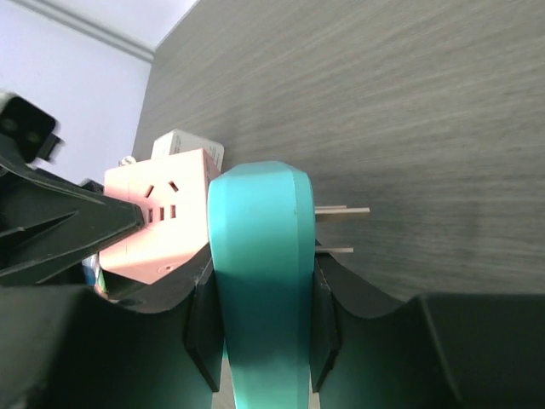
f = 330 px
Question: camera to the spot at (198, 237) distance pls
(A) 0.156 m
(B) 0.227 m
Answer: A

Question: The spot at (180, 365) is how far from the camera?
(A) 0.031 m
(B) 0.068 m
Answer: B

Question: Is the spot at (145, 330) in front of the spot at (360, 77), as seen from the camera?
(A) No
(B) Yes
Answer: B

Question: From where the camera sits, does the spot at (488, 15) lie nearer than the spot at (338, 86)?
(A) Yes
(B) No
Answer: A

Question: What distance separates the spot at (25, 62) from the camera?
(A) 0.378 m
(B) 0.628 m
(C) 1.046 m
Answer: B

Question: The spot at (198, 237) is how far from the spot at (338, 86)?
(A) 0.087 m
(B) 0.282 m
(C) 0.156 m
Answer: C

